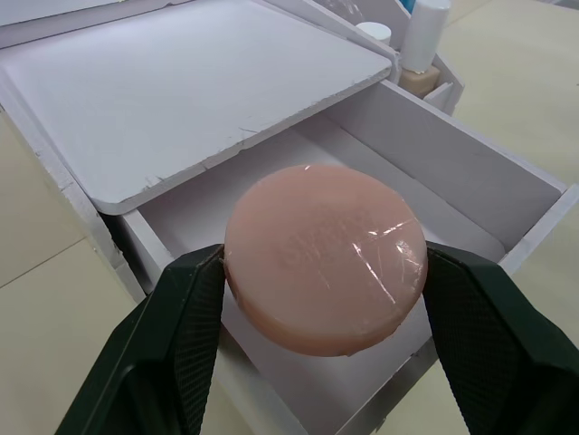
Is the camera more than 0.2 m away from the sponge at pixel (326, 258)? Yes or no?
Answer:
No
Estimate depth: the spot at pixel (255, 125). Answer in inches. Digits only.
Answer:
5.6
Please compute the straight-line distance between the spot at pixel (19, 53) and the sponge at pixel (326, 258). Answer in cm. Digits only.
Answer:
18.9
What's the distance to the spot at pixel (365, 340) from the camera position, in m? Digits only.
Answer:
0.081
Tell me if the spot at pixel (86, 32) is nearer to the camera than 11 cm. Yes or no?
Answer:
No
